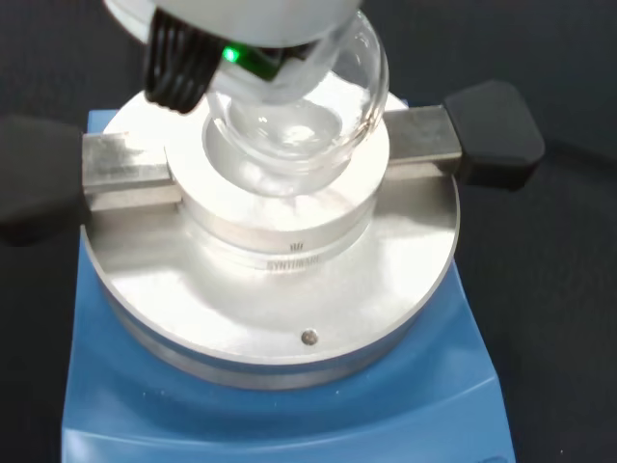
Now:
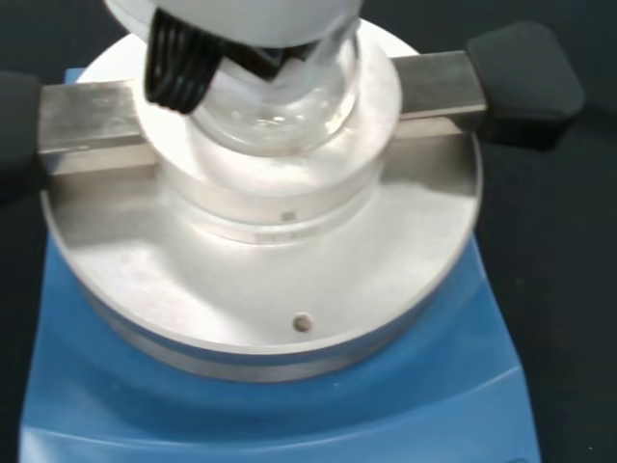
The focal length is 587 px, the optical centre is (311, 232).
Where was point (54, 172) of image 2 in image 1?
[94, 208]
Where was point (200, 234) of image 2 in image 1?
[219, 261]
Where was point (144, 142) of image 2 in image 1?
[173, 184]
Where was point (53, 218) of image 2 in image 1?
[91, 247]
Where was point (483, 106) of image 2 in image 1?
[459, 154]
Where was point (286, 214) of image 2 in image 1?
[294, 245]
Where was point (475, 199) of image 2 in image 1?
[455, 231]
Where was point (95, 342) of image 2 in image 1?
[125, 356]
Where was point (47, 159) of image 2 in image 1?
[89, 197]
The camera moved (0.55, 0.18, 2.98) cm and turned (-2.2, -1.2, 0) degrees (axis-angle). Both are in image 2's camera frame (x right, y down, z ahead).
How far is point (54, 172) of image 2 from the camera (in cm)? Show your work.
Same point in image 1: (94, 208)
Lens distortion: small
Without the rotation = (94, 208) rotated by (2.2, 1.2, 0) degrees = (107, 186)
Parallax in x = 107 - 54 = 53 px
Pixels from centre = 107 - 311 = -204 px
Depth = (focal length * move right - pixels from centre * move ahead) / parallax = (587 * 0.55 - (-204) * 2.98) / 53 = (322.85 - (-607.92)) / 53 = 930.77 / 53 = 17.6 cm
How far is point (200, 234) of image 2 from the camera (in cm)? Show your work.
Same point in image 1: (219, 261)
Lens distortion: small
Without the rotation = (219, 261) rotated by (2.2, 1.2, 0) degrees = (232, 238)
Parallax in x = 232 - 200 = 32 px
Pixels from centre = 232 - 311 = -79 px
Depth = (focal length * move right - pixels from centre * move ahead) / parallax = (587 * 0.55 - (-79) * 2.98) / 32 = (322.85 - (-235.42)) / 32 = 558.27 / 32 = 17.4 cm
